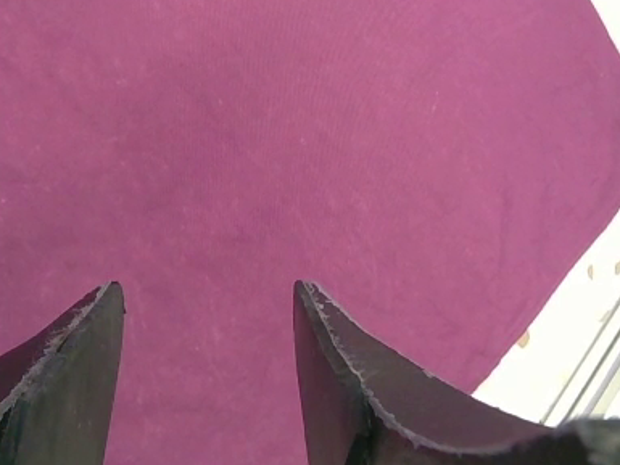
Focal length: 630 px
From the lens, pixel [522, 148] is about 0.364 metres away.
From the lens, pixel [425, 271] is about 0.335 metres away.
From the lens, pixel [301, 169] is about 0.298 metres away.
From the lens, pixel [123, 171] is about 0.258 metres away.
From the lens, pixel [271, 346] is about 0.295 metres away.
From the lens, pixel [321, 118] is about 0.302 metres away.
